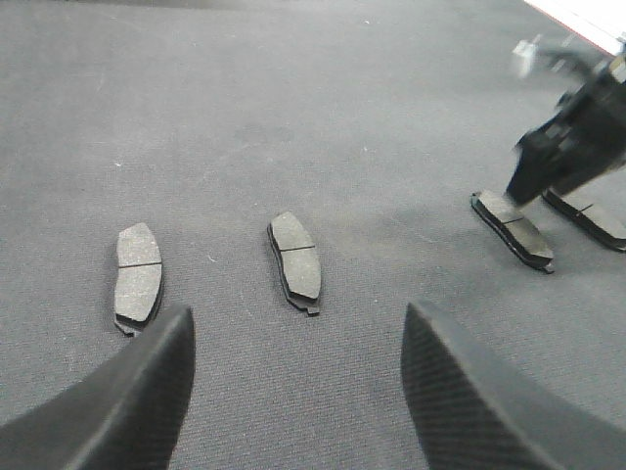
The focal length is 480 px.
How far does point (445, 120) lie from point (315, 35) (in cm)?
29.0

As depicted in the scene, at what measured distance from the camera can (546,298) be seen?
1.428ft

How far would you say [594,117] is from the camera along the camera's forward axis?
389 mm

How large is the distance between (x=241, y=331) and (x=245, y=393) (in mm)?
49

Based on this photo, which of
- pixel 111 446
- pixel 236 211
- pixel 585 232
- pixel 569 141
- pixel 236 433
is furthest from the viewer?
pixel 585 232

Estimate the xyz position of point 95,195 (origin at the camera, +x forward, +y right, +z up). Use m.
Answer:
(0.453, -0.192, 0.017)

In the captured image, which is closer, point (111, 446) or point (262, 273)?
point (111, 446)

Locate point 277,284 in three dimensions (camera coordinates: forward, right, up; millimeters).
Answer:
(405, -20, -59)

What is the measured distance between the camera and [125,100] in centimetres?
58.3

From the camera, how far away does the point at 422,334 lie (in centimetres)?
11.3

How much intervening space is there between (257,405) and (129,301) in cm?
12.1

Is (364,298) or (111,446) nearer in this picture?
(111,446)

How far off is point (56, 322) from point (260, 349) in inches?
5.85

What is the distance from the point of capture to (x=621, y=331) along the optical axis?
41.9 centimetres

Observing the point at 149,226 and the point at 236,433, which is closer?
the point at 236,433

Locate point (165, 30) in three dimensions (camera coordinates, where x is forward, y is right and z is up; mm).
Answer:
(746, -207, 281)

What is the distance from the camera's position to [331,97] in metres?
0.66

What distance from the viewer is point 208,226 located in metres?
0.44

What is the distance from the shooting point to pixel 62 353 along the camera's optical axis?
33.5cm

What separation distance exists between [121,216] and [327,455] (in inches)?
10.50

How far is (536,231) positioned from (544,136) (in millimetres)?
129

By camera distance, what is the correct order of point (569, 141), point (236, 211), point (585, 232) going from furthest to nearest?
point (585, 232) > point (236, 211) > point (569, 141)

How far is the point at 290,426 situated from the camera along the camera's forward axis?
32.0 centimetres
